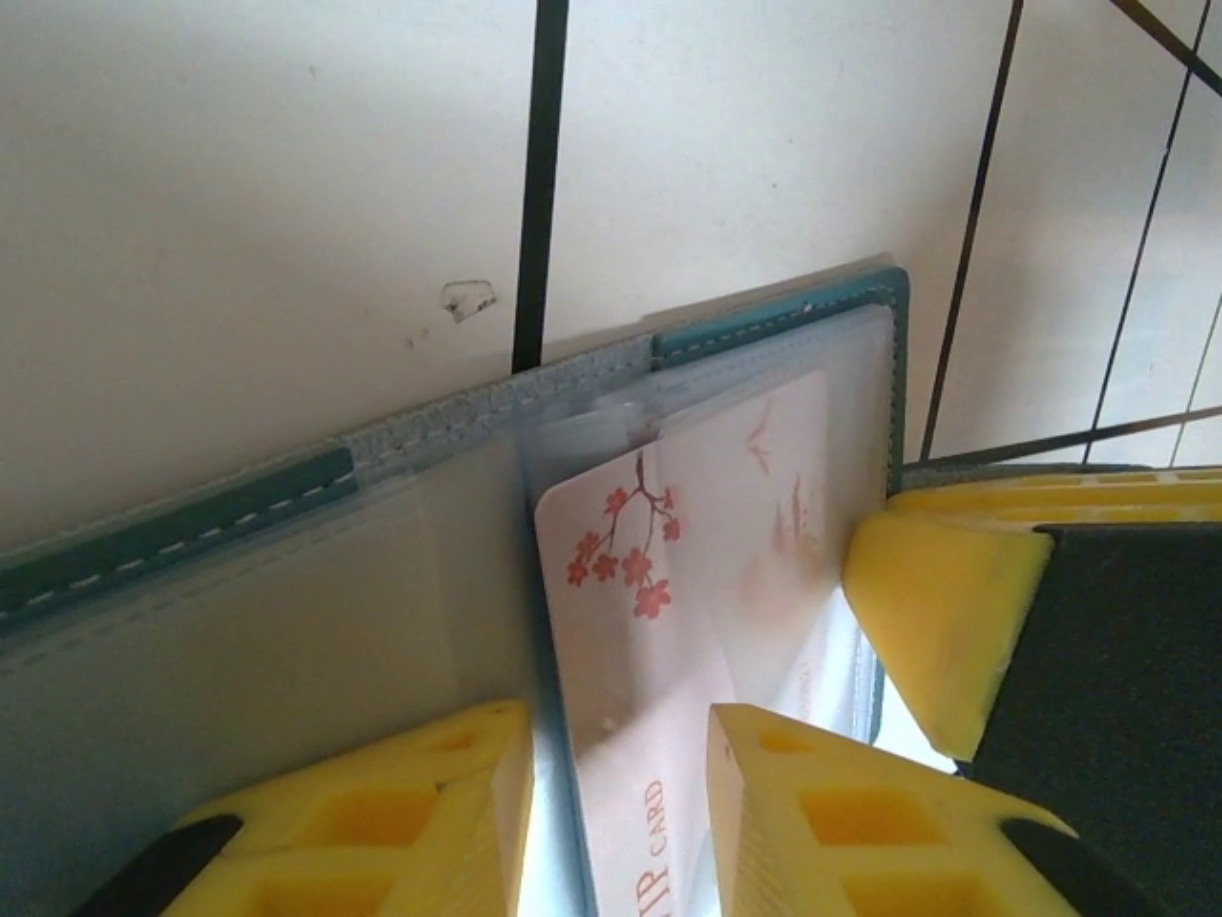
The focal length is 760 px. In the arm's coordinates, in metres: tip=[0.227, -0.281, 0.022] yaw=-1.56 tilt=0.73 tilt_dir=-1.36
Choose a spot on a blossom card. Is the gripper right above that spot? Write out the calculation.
Blossom card: at (669, 650)
Spot straight below the gripper: (588, 715)
Gap right in the picture ≈ 0.015 m
Gap up in the picture ≈ 0.003 m
Picture right, in the arm's axes = (cos(yaw), sin(yaw)) = (cos(-1.56), sin(-1.56)) = (0.011, -1.000)
Picture up, in the arm's axes = (-sin(yaw), cos(yaw)) = (1.000, 0.011)
Move = gap right × picture right + gap up × picture up = 0.015 × (0.011, -1.000) + 0.003 × (1.000, 0.011) = (0.003, -0.015) m
New position = tip + move = (0.227, -0.281) + (0.003, -0.015) = (0.230, -0.296) m
Distance to move = √(0.003² + (-0.015)²) = 0.015 m
Lined up (within 0.02 m)? 0.015 < 0.02, so yes
